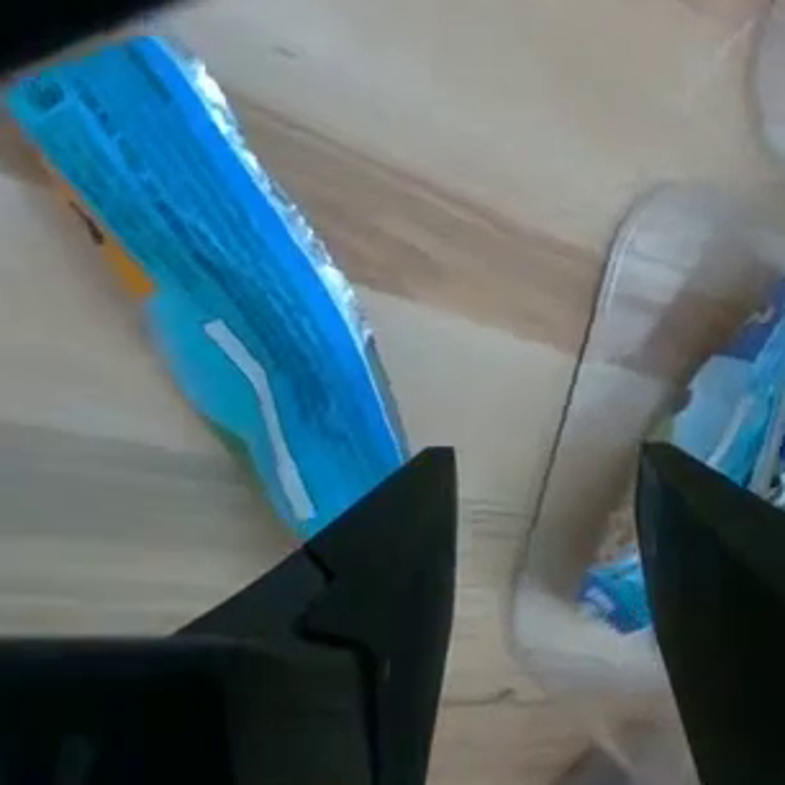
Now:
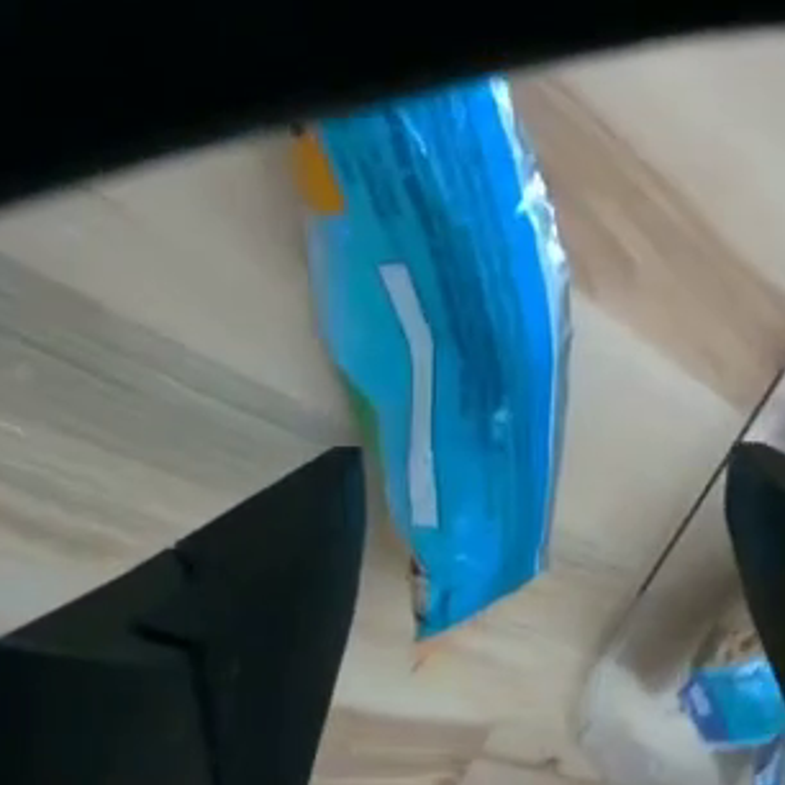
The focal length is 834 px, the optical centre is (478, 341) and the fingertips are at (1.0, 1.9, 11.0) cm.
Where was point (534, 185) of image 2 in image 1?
[301, 228]
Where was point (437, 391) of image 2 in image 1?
[280, 409]
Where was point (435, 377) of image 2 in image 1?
[275, 399]
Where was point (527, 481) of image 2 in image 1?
[376, 458]
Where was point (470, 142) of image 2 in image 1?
[235, 210]
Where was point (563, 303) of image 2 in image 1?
[355, 311]
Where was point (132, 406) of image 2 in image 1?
[44, 493]
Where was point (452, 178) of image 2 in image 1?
[229, 242]
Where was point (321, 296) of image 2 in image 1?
[170, 362]
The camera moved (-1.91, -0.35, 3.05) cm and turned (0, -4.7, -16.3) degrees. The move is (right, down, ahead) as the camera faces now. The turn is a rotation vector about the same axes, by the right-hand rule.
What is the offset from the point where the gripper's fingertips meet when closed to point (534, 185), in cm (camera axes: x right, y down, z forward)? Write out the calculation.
Same point in image 1: (301, 228)
Lens distortion: small
Corrected for the turn = (301, 228) rotated by (0, 4.7, 16.3) degrees = (409, 194)
Parallax in x = 409 - 534 = -125 px
Pixels from centre = 409 - 478 = -69 px
Depth = (focal length * move right - pixels from centre * move ahead) / parallax = (834 * (-1.91) - (-69) * 3.05) / (-125) = (-1592.94 - (-210.45)) / (-125) = -1382.49 / (-125) = 11.1 cm
Right of the camera = (x - centre x) * depth / focal length = (534 - 478) * 11.1 / 834 = 0.7 cm
Down from the camera = (y - centre y) * depth / focal length = (185 - 341) * 11.1 / 834 = -2.1 cm
Offset = (right, down, depth) - fingertips = (0.7, -2.1, 11.1) - (1.0, 1.9, 11.0) = (-0.3, -4.0, 0.1) cm
If I closed now, would that point be between the fingertips? no
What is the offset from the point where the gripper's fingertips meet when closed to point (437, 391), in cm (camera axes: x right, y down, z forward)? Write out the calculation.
Same point in image 1: (280, 409)
Lens distortion: small
Corrected for the turn = (280, 409) rotated by (0, 4.7, 16.3) degrees = (339, 360)
Parallax in x = 339 - 437 = -98 px
Pixels from centre = 339 - 478 = -139 px
Depth = (focal length * move right - pixels from centre * move ahead) / parallax = (834 * (-1.91) - (-139) * 3.05) / (-98) = (-1592.94 - (-423.95)) / (-98) = -1168.99 / (-98) = 11.9 cm
Right of the camera = (x - centre x) * depth / focal length = (437 - 478) * 11.9 / 834 = -0.6 cm
Down from the camera = (y - centre y) * depth / focal length = (391 - 341) * 11.9 / 834 = 0.7 cm
Offset = (right, down, depth) - fingertips = (-0.6, 0.7, 11.9) - (1.0, 1.9, 11.0) = (-1.6, -1.2, 0.9) cm
If I closed now, would that point be between the fingertips? maybe
